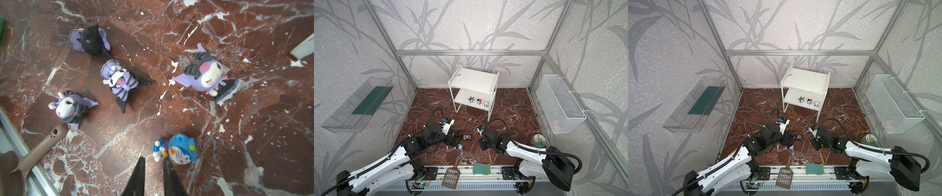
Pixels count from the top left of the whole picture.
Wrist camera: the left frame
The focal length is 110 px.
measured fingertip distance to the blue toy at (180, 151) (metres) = 0.033
